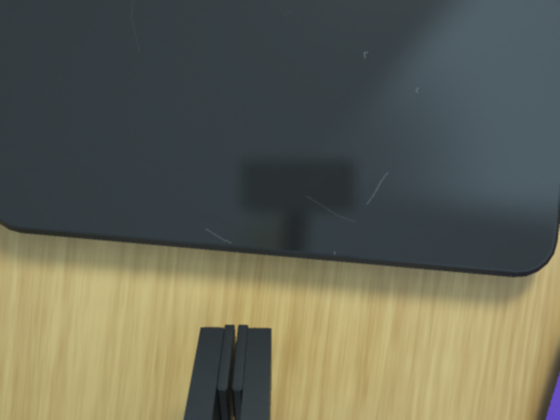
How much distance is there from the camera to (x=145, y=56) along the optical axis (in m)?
0.122

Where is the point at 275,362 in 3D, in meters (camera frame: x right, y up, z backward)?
(-0.001, -0.042, -0.133)

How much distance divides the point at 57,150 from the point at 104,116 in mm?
15

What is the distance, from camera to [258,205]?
0.404 ft

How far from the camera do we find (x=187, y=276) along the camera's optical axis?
0.133 meters

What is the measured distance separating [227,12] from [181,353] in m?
0.090

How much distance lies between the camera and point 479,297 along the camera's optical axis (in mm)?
130

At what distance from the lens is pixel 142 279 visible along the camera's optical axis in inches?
5.25

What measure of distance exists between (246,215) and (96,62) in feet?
0.176

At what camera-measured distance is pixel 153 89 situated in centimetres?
12.3

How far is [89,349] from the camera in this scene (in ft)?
0.443

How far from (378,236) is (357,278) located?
0.050 feet

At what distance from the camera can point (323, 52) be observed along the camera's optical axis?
4.75 inches

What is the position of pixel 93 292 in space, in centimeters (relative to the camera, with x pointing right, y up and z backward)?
(-5.1, -2.3, -13.4)

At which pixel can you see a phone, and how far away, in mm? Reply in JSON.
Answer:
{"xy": [288, 128], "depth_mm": 122}
